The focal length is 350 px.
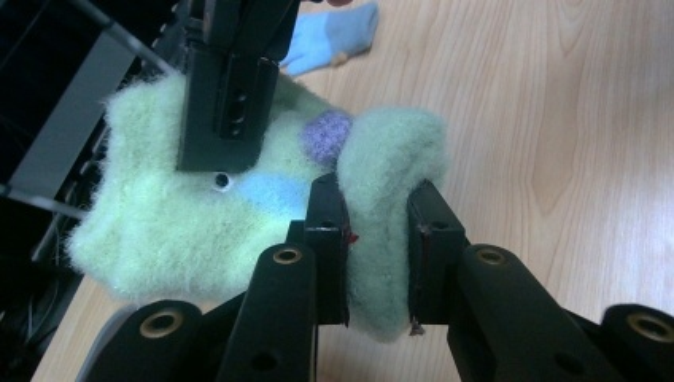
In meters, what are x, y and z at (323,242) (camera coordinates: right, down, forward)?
(-0.003, 0.010, 0.068)

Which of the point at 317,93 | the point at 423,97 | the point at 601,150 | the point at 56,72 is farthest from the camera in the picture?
the point at 56,72

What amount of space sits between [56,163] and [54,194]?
0.419 feet

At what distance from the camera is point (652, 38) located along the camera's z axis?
232 millimetres

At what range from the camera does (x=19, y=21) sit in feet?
4.054

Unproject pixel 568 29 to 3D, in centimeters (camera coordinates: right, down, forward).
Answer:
(17.7, -12.4, 26.2)

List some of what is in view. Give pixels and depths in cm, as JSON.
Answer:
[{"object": "fuzzy green sock", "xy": [199, 215], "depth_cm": 9.8}]

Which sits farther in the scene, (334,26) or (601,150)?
(334,26)

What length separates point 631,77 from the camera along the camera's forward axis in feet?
0.749

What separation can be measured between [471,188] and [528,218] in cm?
4.2

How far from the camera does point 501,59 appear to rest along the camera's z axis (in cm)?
27.8

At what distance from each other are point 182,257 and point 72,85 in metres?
1.717

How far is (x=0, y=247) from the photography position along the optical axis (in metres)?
1.320

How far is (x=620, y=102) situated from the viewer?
22.5cm

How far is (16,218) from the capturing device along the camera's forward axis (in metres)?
1.336

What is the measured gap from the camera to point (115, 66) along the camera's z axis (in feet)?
4.888

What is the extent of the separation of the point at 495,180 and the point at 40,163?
1691 millimetres

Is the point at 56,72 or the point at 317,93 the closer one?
the point at 317,93
